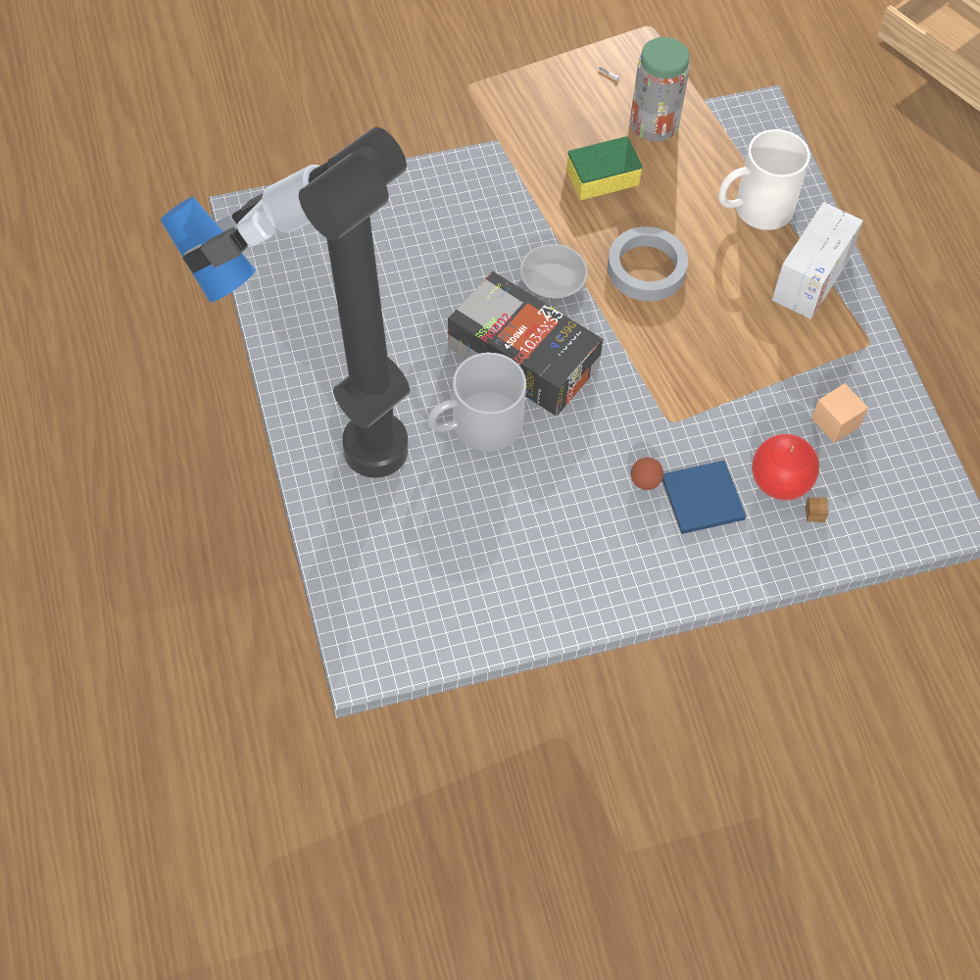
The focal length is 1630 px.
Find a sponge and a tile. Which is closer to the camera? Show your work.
Sponge: at (604, 168), depth ≈ 218.0 cm
Tile: at (703, 497), depth ≈ 197.2 cm
Comparison: 197.2 < 218.0
Closer to the camera: tile
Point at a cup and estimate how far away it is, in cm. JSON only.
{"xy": [197, 232], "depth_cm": 195.3}
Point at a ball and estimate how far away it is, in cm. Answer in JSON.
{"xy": [647, 473], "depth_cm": 195.4}
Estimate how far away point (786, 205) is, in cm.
214.9
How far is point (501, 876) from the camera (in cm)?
247.3
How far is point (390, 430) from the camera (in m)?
1.940
